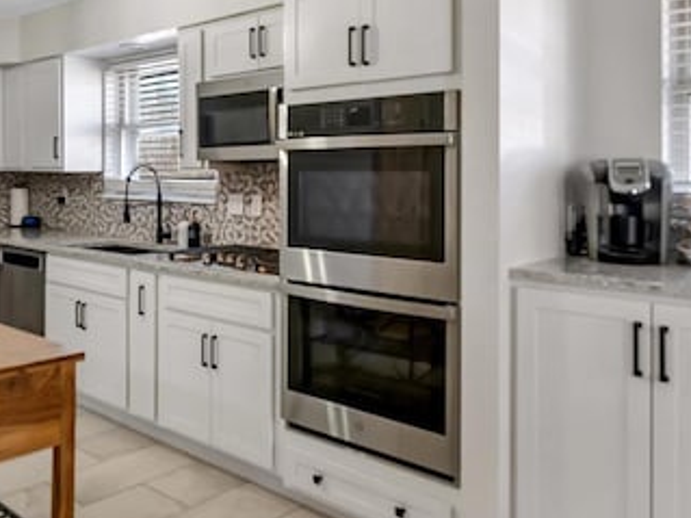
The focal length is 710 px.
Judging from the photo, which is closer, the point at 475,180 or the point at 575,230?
the point at 475,180

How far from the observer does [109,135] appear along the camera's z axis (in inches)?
184

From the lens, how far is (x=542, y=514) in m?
2.43

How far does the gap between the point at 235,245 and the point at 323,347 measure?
134 cm

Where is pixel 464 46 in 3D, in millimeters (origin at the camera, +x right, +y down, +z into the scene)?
(373, -683, 2304)

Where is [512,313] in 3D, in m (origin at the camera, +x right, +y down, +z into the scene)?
(0.51, 0.16, 2.40)

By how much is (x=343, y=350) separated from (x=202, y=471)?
1.11m

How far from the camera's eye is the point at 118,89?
4.62 meters

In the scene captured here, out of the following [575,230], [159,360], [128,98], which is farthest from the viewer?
[128,98]

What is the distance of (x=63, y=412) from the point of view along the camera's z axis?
1.93 meters

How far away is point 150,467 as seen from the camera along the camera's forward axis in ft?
11.1

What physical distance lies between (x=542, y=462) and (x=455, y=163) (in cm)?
95

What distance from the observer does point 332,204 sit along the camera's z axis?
8.80 ft

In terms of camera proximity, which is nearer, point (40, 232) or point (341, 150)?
point (341, 150)

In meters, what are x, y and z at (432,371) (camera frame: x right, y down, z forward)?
(0.27, 0.36, 2.52)

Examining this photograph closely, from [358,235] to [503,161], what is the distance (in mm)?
585

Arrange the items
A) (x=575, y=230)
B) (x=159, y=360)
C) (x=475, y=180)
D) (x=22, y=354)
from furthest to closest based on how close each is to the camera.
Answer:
(x=159, y=360)
(x=575, y=230)
(x=475, y=180)
(x=22, y=354)

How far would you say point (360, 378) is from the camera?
2.71 m

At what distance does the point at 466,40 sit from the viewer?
7.53 ft

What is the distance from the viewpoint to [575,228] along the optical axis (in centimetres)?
278

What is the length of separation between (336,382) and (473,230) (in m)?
0.82

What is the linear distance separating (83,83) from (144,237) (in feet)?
3.70

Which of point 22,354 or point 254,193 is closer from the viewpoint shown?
point 22,354
